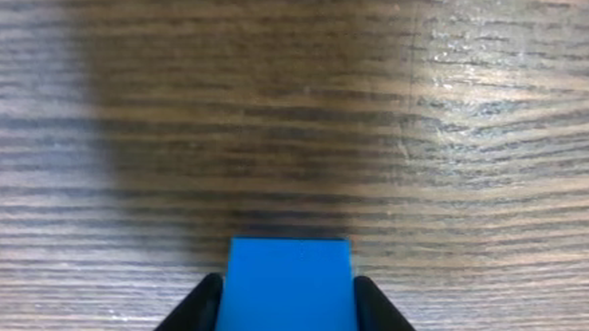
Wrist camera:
Prompt: Which is the more faraway one, the blue cube located at (289,312) or the point at (26,296)? Format: JSON
Response: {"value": "point at (26,296)"}

Prompt: the point at (232,131) further than 10 cm from cam
Format: JSON
Response: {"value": false}

Prompt: From where this photo was taken, how far away is the point at (376,130) (cm)? Format: JSON
Response: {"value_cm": 8.4}

Prompt: Which one's further back, the point at (497,260) or the point at (175,2)? Format: JSON
Response: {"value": "point at (497,260)"}

